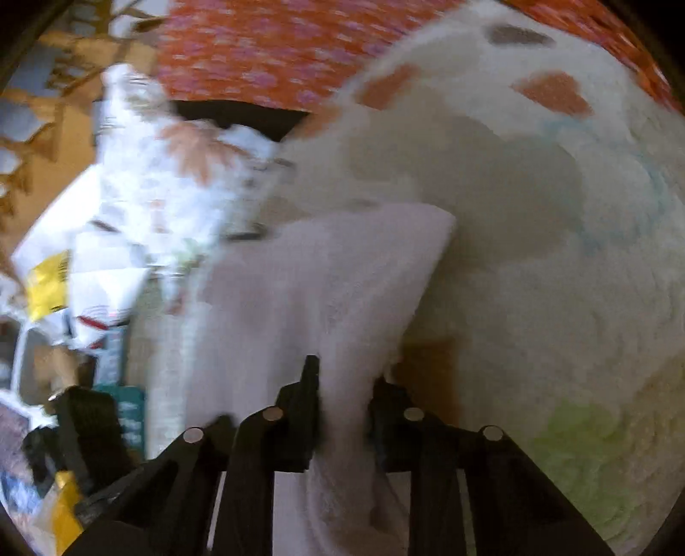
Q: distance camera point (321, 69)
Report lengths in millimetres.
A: In camera coordinates, point (321, 69) has a depth of 307 millimetres.
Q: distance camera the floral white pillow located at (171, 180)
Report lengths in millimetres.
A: In camera coordinates, the floral white pillow located at (171, 180) has a depth of 357 millimetres.
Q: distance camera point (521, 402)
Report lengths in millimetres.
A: In camera coordinates, point (521, 402) has a depth of 90 millimetres.
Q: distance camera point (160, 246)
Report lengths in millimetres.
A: In camera coordinates, point (160, 246) has a depth of 467 millimetres.
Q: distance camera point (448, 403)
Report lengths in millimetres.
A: In camera coordinates, point (448, 403) has a depth of 115 millimetres.
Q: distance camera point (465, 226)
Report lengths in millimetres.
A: In camera coordinates, point (465, 226) has a depth of 136 millimetres.
